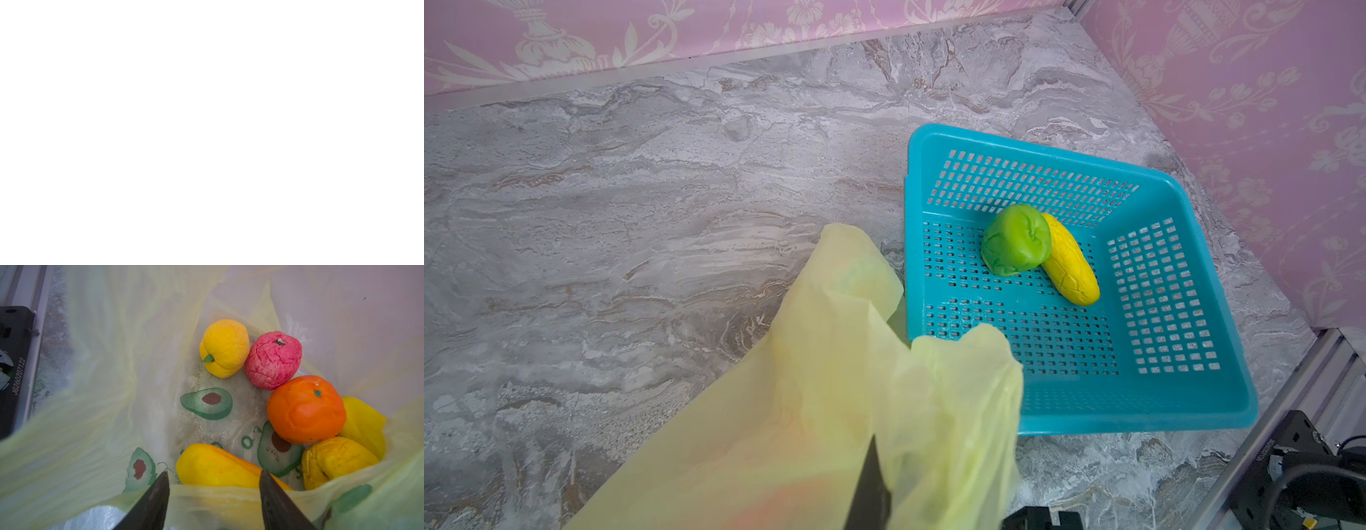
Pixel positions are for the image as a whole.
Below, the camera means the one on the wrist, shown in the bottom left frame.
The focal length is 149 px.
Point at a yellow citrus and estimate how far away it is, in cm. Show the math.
Pixel: (223, 347)
Endpoints: (203, 338), (246, 358)
Size in pixels = √((246 - 203)² + (358 - 338)²) = 47 px
Real size ≈ 5.8 cm
Depth = focal length × real size / size in pixels = 149 × 5.8 / 47 = 18.4 cm
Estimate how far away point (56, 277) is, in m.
0.238
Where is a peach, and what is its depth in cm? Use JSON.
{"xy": [337, 460], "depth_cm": 13.9}
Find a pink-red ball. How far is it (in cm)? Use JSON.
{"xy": [273, 360], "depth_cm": 17.4}
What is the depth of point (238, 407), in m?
0.201
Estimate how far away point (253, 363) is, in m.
0.192
